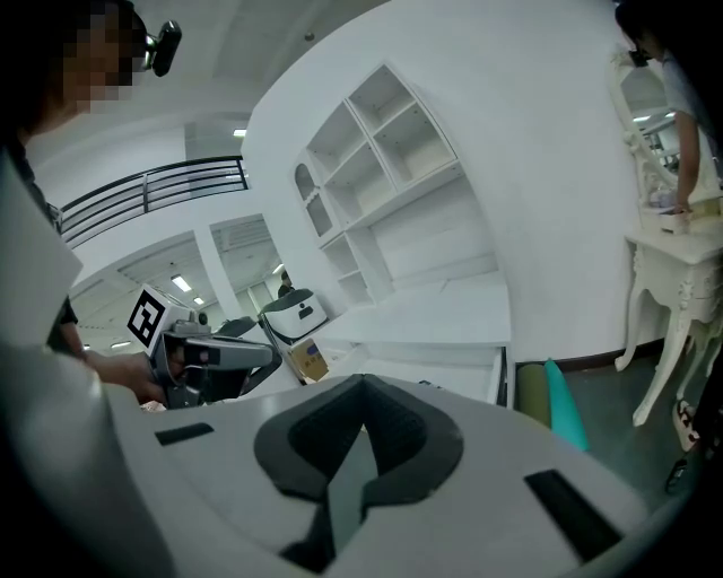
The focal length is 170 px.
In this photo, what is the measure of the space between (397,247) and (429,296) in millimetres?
424

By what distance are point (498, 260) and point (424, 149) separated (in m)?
0.677

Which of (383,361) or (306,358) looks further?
(306,358)

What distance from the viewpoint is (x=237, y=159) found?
7.022 ft

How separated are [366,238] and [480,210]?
2.272 feet

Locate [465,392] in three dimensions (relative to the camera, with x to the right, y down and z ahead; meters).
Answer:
(0.278, 0.278, 0.379)

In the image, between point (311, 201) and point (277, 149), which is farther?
point (277, 149)

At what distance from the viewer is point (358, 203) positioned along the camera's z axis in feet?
3.670

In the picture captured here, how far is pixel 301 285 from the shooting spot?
2.187m

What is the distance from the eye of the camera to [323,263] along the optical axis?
1.663 m

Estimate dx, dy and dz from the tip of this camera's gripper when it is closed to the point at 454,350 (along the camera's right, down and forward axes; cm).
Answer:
(29.0, 13.5, 36.8)

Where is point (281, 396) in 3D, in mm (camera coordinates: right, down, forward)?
(-41, 54, 73)

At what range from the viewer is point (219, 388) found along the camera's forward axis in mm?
160

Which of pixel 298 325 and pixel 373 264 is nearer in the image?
pixel 373 264

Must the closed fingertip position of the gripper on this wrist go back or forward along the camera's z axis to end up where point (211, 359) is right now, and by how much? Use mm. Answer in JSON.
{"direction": "forward", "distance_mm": 33}

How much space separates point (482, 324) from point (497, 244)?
13.44 inches

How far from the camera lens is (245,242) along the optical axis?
116.60 inches

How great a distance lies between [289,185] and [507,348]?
205.2cm

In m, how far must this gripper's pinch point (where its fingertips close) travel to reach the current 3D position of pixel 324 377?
0.602

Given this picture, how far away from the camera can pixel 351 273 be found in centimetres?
109.4

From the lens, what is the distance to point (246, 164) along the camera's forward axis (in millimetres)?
2037

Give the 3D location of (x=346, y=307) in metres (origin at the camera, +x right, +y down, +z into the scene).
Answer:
(-0.170, 0.180, 1.706)

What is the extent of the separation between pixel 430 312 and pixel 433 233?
0.494 m

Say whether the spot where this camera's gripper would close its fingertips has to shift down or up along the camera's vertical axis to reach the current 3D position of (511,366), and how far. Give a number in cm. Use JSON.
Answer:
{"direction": "down", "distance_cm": 15.0}

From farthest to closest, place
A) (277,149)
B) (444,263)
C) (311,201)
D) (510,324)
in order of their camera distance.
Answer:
1. (277,149)
2. (311,201)
3. (444,263)
4. (510,324)

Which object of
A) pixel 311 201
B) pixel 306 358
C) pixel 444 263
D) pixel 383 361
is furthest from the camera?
pixel 306 358

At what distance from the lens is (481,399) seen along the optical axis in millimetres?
336
